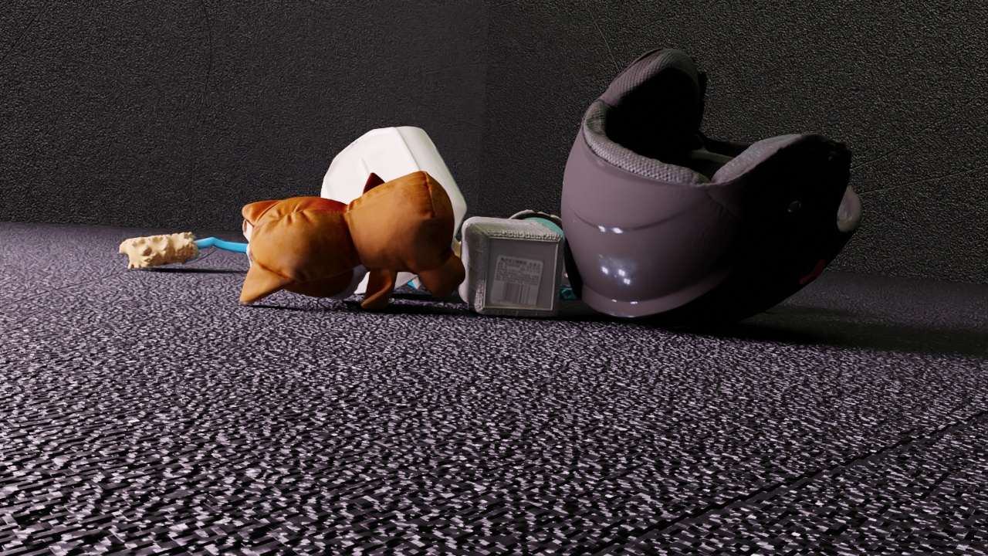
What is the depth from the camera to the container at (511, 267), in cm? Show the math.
Edge pixels: (462, 262), (563, 262)
Actual size parallel to the image plane ≈ 9.9 cm
Size in the image = 563 - 462 = 101 px
Focal length ≈ 710 px
Depth = focal length * actual size / size in the image = 710 * 9.9 / 101 = 69.6 cm
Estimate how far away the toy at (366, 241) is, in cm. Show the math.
Edge pixels: (240, 299), (460, 260)
Actual size parallel to the image plane ≈ 20.7 cm
Size in the image = sqrt((460 - 240)^2 + (299 - 260)^2) = 223 px
Depth = focal length * actual size / size in the image = 710 * 20.7 / 223 = 65.9 cm
